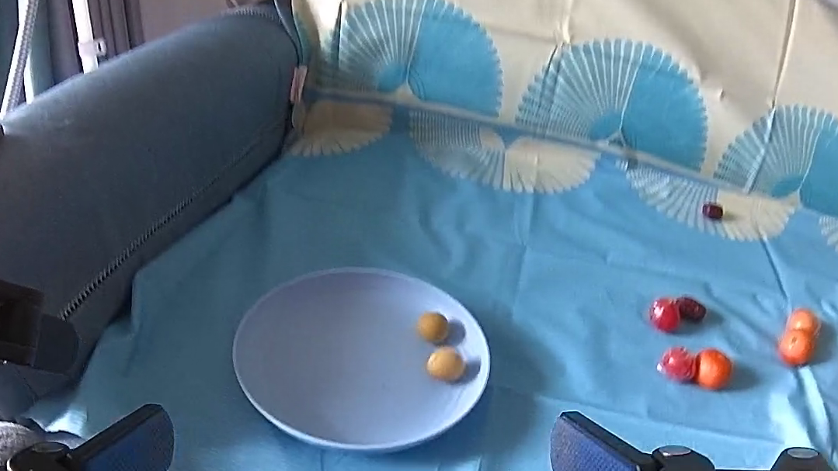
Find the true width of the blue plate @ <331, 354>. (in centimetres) roughly 19.4cm
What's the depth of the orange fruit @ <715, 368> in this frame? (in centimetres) Approximately 42.5cm.
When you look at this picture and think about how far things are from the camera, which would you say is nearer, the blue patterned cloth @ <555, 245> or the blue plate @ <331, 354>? Pretty sure it's the blue plate.
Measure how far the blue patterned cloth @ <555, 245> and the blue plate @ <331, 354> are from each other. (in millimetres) About 289mm apart.
